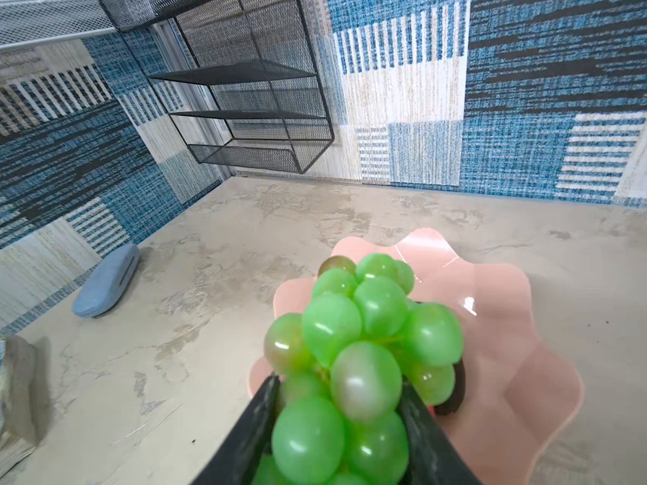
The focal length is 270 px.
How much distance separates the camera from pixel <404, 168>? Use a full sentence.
In this image, the depth of pixel <404, 168> is roughly 53.2 centimetres.
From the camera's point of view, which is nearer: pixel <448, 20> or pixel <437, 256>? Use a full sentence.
Of pixel <448, 20> and pixel <437, 256>, nearest the camera position is pixel <437, 256>.
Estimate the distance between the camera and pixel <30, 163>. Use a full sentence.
The scene depth at pixel <30, 163> is 51.9 centimetres.
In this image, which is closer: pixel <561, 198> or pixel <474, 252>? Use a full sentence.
The nearer to the camera, of pixel <561, 198> and pixel <474, 252>, is pixel <474, 252>.
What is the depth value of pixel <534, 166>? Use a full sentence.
Along the camera's viewing axis, pixel <534, 166> is 41.1 centimetres out.
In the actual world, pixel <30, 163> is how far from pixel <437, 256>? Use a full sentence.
Pixel <30, 163> and pixel <437, 256> sit about 70.8 centimetres from each other.
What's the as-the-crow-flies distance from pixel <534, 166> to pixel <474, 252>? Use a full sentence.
The estimated distance from pixel <474, 252> to pixel <534, 166> is 18.6 centimetres.
